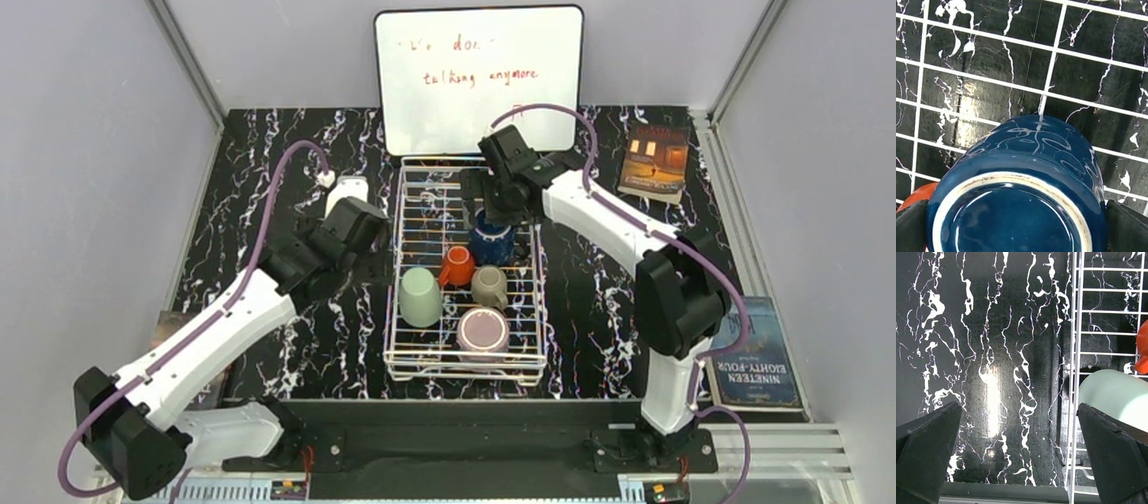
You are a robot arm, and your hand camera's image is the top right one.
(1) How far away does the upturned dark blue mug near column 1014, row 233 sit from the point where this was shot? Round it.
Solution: 12 cm
